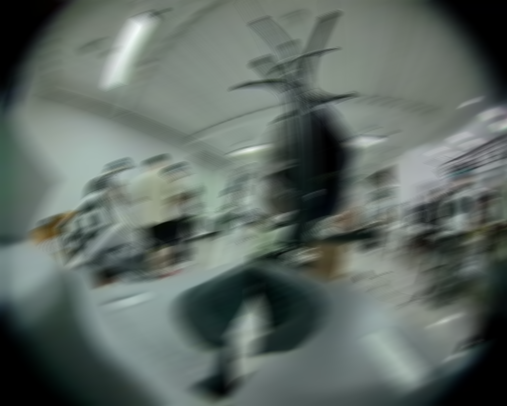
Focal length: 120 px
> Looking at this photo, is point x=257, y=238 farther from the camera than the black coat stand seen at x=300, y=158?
Yes
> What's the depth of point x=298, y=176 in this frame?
0.23 m
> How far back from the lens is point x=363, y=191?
3.94 m
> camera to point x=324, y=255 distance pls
1.24 m
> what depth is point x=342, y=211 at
1.56 m
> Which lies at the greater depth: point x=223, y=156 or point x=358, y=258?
Point x=223, y=156
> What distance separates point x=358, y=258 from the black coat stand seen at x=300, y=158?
3.28 m
